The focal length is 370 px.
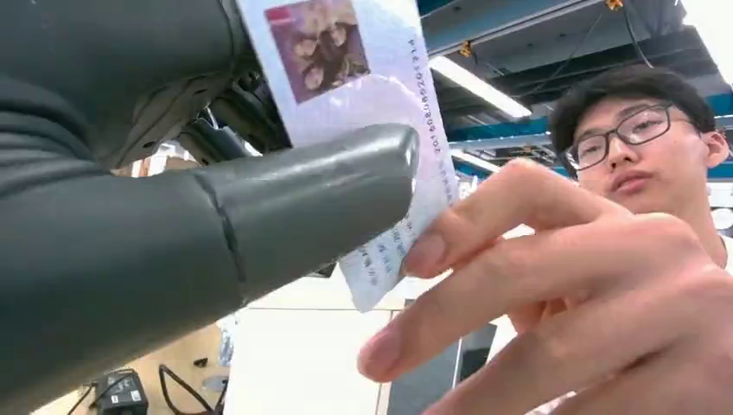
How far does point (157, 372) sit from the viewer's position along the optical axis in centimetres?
66.5

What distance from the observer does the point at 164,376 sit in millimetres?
653

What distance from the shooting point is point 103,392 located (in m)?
0.54
